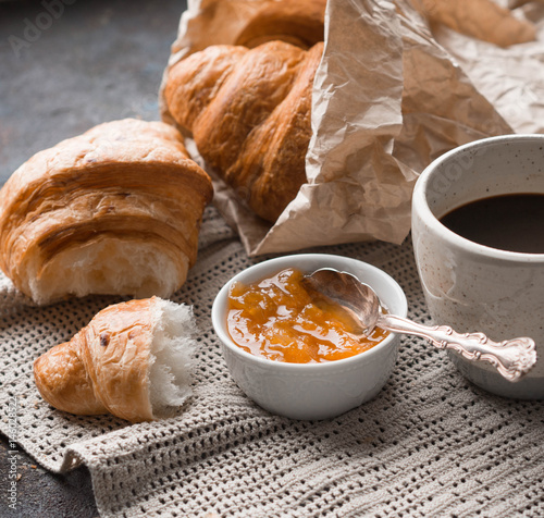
- Please tell me the depth of the white ceramic bowl seen at (312, 378) as seen from the camera.
A: 10 inches
B: 61 inches
C: 18 inches
D: 33 inches
- C
- Looking at this photo, what's the depth of the surface at (440, 96)?
A: 8 inches
B: 22 inches
C: 37 inches
D: 13 inches
- B
- How far is the apricot jam seen at (293, 322) from where the picture was taken?
A: 78 inches
B: 19 inches
C: 9 inches
D: 38 inches
- B
- camera to the croissant seen at (249, 115) longer than camera to the silver spoon seen at (437, 335)?
A: No
B: Yes
- B
- camera to the surface at (54, 399) distance pls
A: 19 inches
B: 30 inches
- A
- Please tell me the depth of the surface at (309, 397) as seen from the camera.
A: 29 inches
B: 18 inches
- B
